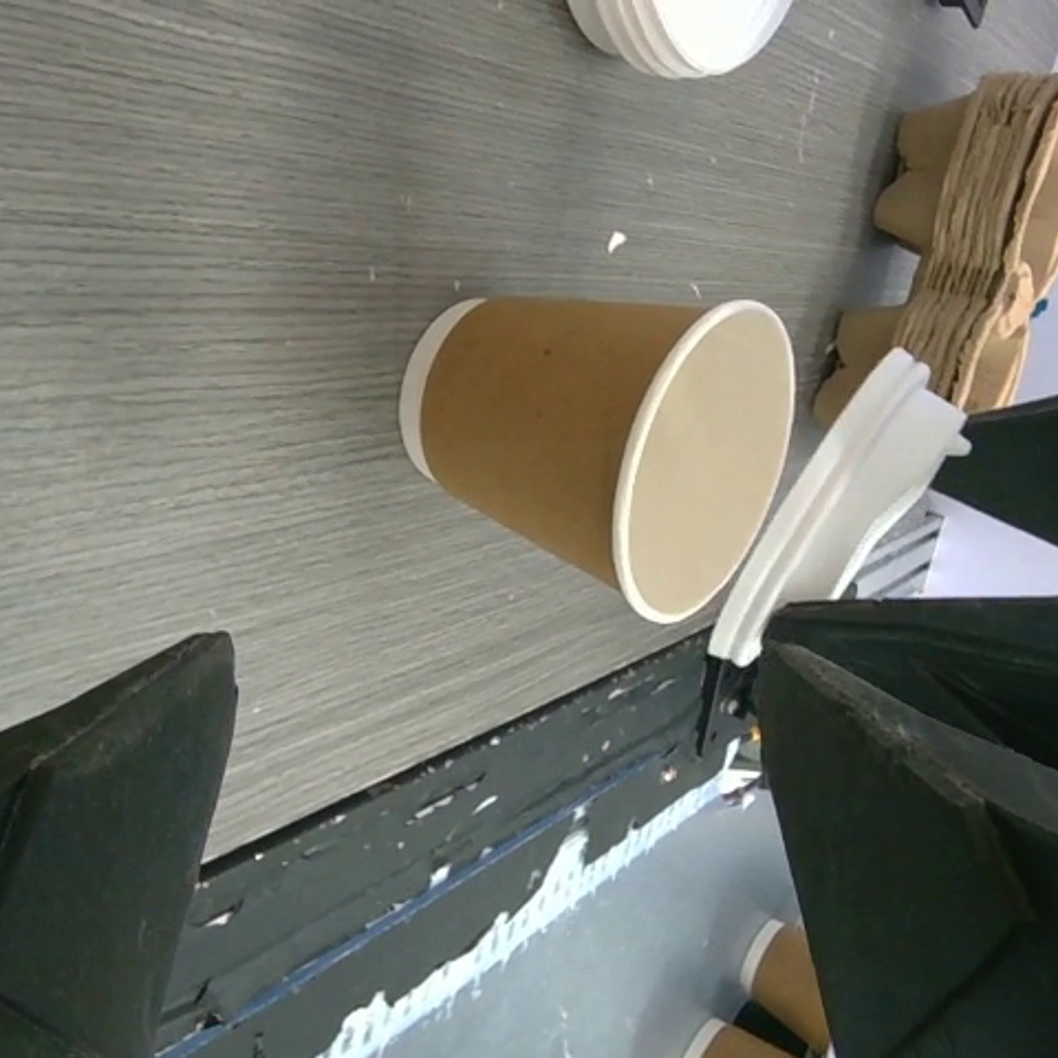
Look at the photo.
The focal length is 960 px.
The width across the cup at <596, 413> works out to 72 mm.
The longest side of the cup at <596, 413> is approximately 110 mm.
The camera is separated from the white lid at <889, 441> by 209 mm.
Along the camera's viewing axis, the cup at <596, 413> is 231 mm out.
